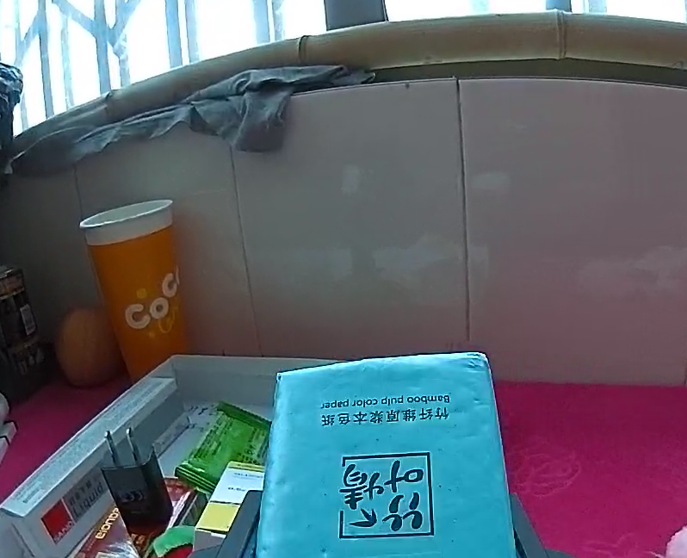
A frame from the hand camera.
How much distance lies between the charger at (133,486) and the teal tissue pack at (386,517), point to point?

21.8 centimeters

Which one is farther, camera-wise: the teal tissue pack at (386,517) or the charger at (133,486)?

the charger

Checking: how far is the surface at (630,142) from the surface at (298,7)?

45.3 centimeters

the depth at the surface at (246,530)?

9.1 centimeters

